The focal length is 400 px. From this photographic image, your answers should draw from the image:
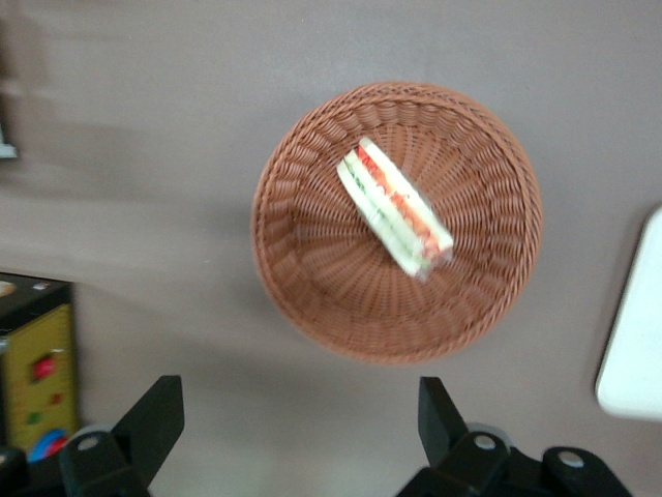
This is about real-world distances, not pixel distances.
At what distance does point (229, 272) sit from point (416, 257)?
0.25 meters

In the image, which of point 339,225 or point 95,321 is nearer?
point 339,225

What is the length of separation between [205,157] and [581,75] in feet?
1.34

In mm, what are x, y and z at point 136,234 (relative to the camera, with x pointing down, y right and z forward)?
(-23, -237, 479)

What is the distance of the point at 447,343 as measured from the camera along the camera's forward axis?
1.443 ft

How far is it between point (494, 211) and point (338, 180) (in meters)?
0.17

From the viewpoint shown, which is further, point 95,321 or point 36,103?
point 95,321

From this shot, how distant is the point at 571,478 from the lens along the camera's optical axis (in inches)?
3.51

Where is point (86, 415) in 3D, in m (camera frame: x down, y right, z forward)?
(0.223, -0.342, 0.550)

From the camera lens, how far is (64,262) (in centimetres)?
49.3

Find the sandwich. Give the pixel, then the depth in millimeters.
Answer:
[394, 207], 358 millimeters

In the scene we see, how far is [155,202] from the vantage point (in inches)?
18.39

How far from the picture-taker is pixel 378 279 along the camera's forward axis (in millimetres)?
461

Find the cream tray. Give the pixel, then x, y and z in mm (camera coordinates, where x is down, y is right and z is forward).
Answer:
(633, 331), at (93, 358, 476)

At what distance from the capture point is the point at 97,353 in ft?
1.72

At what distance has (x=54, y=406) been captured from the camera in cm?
49.0

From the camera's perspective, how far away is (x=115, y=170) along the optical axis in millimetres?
460

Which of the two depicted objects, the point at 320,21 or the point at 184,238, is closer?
the point at 320,21

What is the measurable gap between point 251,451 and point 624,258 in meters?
0.53

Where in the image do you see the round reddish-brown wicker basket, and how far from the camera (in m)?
(300, 260), 0.465 m
